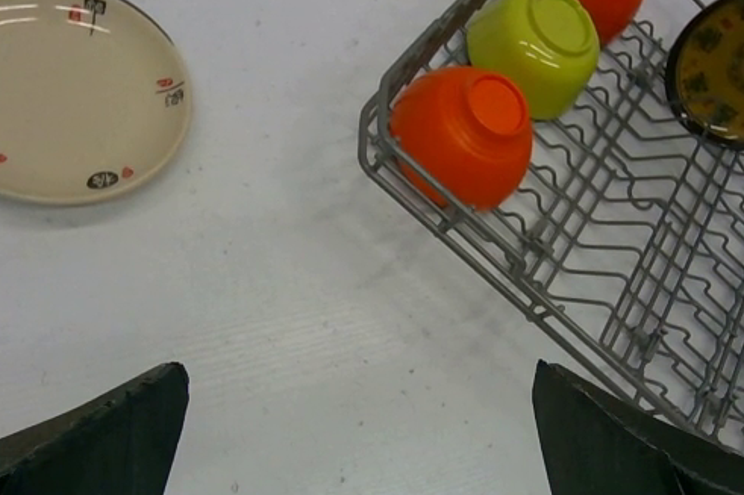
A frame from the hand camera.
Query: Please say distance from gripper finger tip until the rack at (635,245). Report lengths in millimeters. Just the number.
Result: 424
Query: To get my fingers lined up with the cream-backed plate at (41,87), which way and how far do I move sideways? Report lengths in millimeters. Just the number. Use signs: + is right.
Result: -198
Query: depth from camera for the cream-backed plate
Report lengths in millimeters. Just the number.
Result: 352
